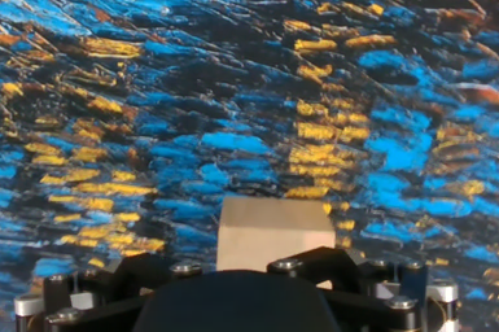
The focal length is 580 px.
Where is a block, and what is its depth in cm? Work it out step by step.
Pixel: (272, 228)
Opposite edges: (219, 232), (334, 237)
Apparent size = √((334 − 219)² + (237 − 232)²) = 115 px
True size ≈ 5.7 cm
Distance from the camera = focal length × true size / apparent size = 580 × 5.7 / 115 = 28.7 cm
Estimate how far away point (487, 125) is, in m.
0.339
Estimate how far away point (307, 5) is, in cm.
33.5
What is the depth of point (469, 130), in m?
0.340
